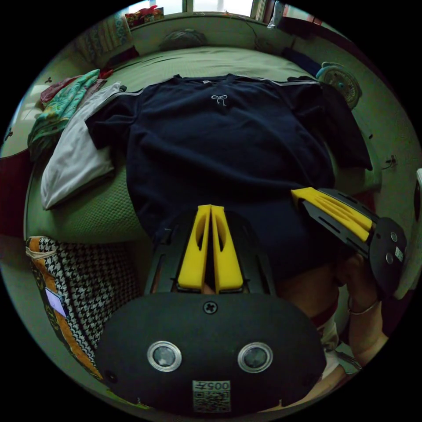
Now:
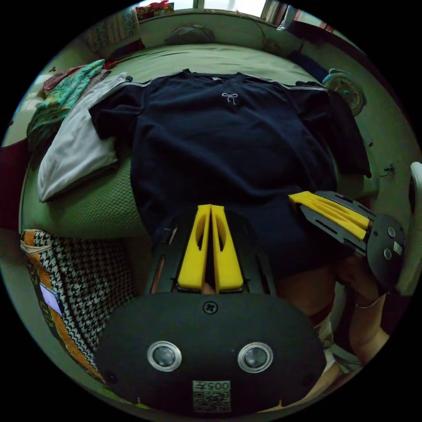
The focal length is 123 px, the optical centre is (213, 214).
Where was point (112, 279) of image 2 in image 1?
[116, 283]
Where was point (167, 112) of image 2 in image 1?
[158, 119]
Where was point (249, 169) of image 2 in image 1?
[240, 168]
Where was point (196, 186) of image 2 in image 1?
[187, 189]
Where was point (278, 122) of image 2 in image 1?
[269, 120]
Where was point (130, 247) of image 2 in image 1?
[133, 251]
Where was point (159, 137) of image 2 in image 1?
[151, 144]
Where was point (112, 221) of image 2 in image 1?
[111, 226]
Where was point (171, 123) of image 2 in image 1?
[162, 130]
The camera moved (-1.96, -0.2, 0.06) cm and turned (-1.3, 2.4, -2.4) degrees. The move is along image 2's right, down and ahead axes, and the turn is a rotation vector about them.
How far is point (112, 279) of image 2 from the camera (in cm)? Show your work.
Match in image 1: (116, 283)
Lens distortion: too large to triangulate
Estimated depth ~ 33.5 cm
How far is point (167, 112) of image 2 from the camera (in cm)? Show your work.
Match in image 1: (158, 119)
Lens distortion: too large to triangulate
Estimated depth ~ 17.8 cm
